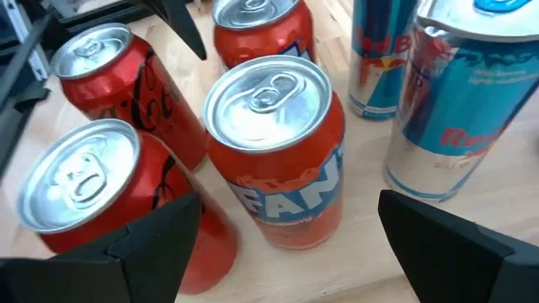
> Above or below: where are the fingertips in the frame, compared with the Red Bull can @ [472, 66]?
below
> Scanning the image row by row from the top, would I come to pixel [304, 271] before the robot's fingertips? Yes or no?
no
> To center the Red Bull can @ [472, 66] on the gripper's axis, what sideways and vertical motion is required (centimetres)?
right 6.7 cm / up 5.1 cm
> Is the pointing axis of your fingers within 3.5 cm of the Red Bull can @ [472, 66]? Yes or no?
no
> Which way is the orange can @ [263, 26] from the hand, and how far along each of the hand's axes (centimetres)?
left 1.3 cm / up 6.9 cm / forward 7.1 cm
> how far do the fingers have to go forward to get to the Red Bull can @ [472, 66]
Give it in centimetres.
1.2 cm
